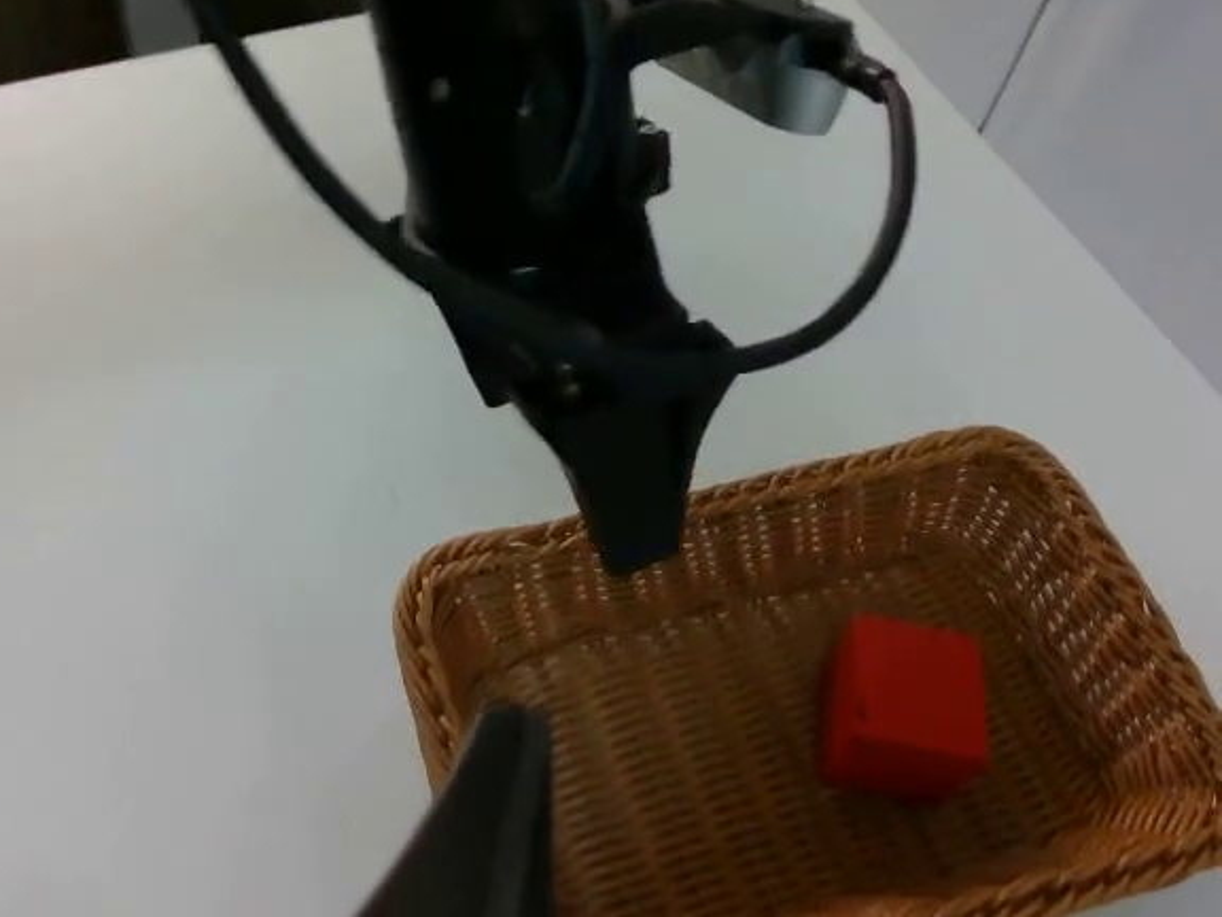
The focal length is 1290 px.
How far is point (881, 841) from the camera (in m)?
0.50
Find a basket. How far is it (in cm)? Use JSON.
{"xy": [673, 673], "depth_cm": 52.5}
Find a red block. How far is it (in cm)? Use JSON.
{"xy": [904, 724], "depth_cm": 46.6}
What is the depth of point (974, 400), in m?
0.65
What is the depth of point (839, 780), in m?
0.50
